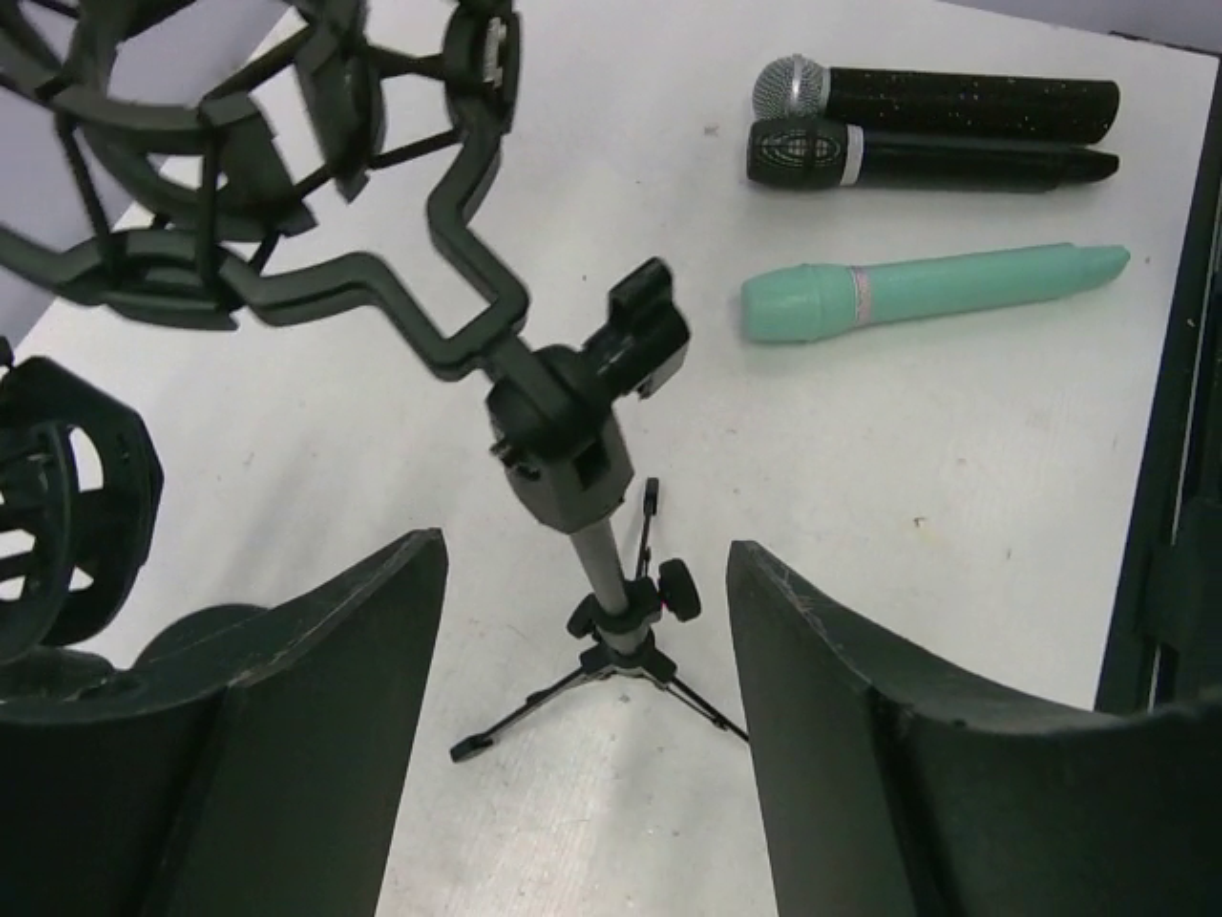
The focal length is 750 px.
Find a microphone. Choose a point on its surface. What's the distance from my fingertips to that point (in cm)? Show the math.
Where the fingertips would meet: at (581, 553), depth ≈ 14.9 cm
Microphone: at (888, 100), depth ≈ 48.9 cm
Ahead = object depth - fingertip depth = 48.9 - 14.9 = 34.0 cm
Right of the fingertips ≈ 19.0 cm
Down from the fingertips ≈ -25.8 cm
Straight-line distance = √(ahead² + right² + down²) = √(34.0² + 19.0² + (-25.8)²) = 46.7 cm
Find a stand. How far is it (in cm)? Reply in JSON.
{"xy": [673, 593], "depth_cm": 27.0}
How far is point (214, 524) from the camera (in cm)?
45.2
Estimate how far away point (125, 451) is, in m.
0.24
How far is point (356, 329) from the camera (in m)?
0.50
